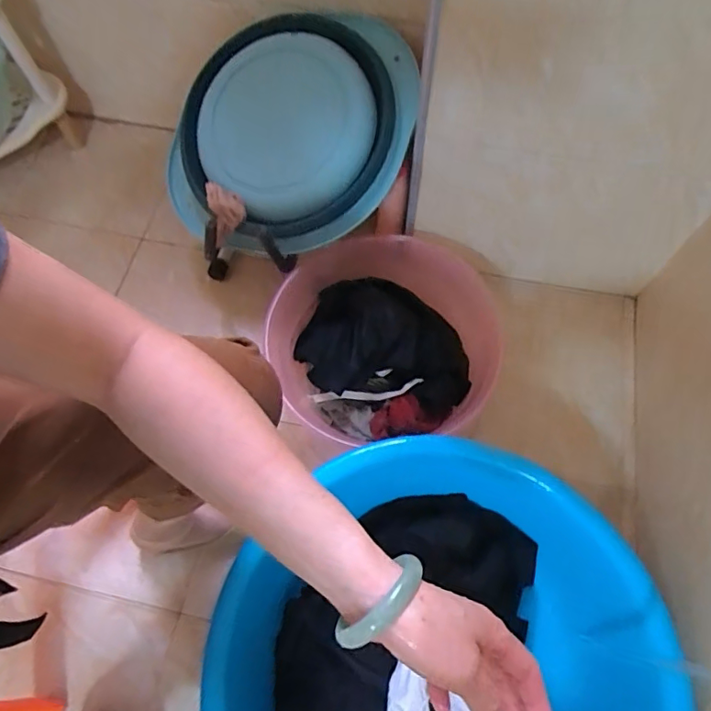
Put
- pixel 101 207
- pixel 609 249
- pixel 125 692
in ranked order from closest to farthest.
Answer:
pixel 125 692
pixel 609 249
pixel 101 207

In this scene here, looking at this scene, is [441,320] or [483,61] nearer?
[483,61]

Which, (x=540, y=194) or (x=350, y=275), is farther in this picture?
(x=350, y=275)

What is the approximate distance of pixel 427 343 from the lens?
2.545 feet

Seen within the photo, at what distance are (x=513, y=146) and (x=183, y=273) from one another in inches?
23.71

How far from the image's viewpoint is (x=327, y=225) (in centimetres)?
75.4

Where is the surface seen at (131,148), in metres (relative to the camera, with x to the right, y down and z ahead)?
(-0.462, -0.428, 1.068)

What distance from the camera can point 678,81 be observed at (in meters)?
0.55

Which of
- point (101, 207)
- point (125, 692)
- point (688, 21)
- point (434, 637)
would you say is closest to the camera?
point (434, 637)

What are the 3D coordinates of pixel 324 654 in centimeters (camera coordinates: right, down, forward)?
(-3.8, 36.5, 62.8)

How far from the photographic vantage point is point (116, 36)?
0.92 m

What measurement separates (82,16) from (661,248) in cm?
103.2

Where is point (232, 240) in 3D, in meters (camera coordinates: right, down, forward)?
(-0.189, -0.177, 0.796)

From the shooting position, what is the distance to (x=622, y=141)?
627mm

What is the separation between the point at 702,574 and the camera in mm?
576

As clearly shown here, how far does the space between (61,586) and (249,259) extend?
1.939 ft

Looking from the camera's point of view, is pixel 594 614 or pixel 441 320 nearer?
pixel 594 614

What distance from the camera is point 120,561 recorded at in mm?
750

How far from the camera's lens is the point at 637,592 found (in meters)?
0.56

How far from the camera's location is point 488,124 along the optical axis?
25.44 inches

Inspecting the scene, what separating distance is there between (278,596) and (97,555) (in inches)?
11.48

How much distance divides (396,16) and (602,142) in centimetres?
36.2

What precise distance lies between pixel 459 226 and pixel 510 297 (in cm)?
16.7
